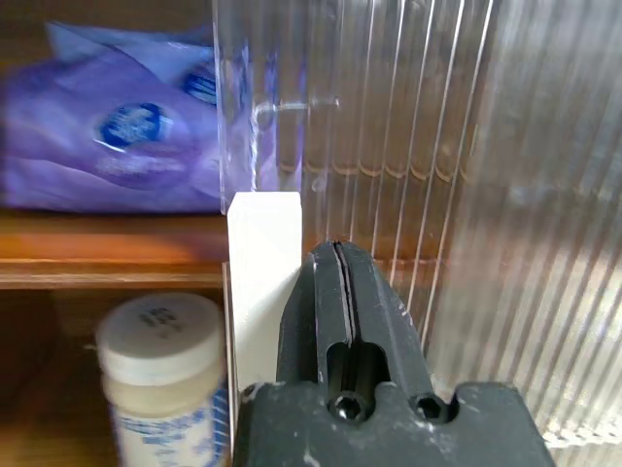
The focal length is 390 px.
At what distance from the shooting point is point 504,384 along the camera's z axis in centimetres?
6.3

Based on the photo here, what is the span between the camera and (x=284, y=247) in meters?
0.095

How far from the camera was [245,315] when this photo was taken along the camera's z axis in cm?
9.6

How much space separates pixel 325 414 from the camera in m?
0.056

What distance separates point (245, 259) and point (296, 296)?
18mm

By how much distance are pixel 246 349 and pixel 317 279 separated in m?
0.030

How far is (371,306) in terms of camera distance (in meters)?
0.074

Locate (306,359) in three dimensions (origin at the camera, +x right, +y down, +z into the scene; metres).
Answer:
(-0.001, 0.022, 0.067)

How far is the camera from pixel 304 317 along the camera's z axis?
0.075m

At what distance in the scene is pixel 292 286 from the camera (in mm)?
95

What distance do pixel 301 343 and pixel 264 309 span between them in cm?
2.7

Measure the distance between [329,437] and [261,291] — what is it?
0.046 meters

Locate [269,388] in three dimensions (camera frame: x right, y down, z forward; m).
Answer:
(-0.006, 0.024, 0.059)

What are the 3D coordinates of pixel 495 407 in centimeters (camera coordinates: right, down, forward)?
(2.9, 2.7, 5.9)

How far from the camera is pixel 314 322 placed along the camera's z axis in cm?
7.3

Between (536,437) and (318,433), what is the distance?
3.3cm

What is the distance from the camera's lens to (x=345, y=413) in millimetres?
59
